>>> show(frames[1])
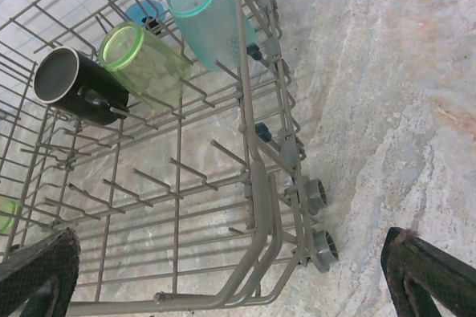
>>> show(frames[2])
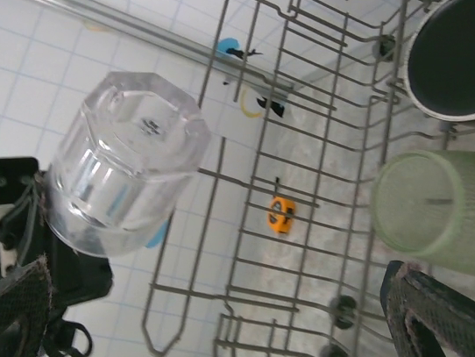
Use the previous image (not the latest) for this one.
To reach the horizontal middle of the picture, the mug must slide right.
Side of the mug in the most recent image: right.
